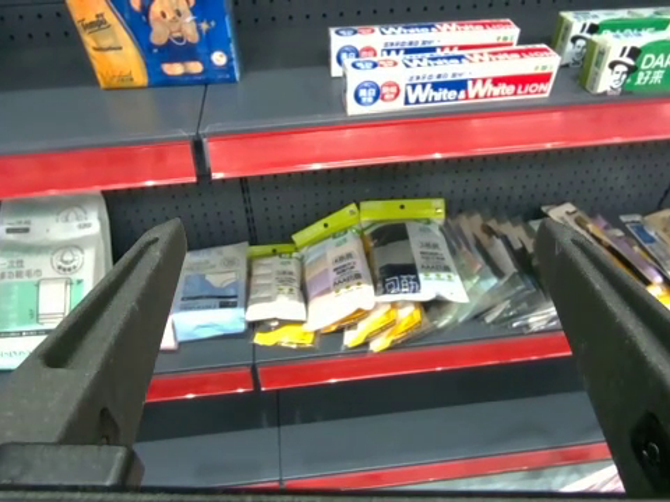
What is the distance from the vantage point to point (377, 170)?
0.833 metres

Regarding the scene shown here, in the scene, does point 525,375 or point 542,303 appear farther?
point 525,375

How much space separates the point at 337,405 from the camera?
1070mm

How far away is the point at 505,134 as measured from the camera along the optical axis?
46.4 cm

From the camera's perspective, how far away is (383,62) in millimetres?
439

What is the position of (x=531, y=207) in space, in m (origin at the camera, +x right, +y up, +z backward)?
(0.390, 0.088, -0.937)

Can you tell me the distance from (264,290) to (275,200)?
0.571ft

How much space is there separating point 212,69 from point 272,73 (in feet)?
0.230

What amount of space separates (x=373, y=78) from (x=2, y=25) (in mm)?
517

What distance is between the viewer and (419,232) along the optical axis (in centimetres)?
79.4

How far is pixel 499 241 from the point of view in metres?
0.853

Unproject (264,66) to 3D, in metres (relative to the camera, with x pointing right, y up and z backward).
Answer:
(-0.086, 0.222, -0.551)

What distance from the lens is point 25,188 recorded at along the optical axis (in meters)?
0.434

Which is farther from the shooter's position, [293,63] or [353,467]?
[353,467]

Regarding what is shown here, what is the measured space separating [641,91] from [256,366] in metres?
0.604

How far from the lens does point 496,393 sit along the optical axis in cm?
106.5

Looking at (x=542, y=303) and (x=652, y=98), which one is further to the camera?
(x=542, y=303)

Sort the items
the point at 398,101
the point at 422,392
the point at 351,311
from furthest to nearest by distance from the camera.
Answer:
1. the point at 422,392
2. the point at 351,311
3. the point at 398,101

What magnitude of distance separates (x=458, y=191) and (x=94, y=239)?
654mm

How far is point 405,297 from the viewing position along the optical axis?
68.9 centimetres

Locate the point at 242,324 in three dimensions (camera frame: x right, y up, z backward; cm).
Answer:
(-15.3, -11.9, -74.3)

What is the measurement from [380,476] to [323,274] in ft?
1.541

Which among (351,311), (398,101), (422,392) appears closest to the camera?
(398,101)
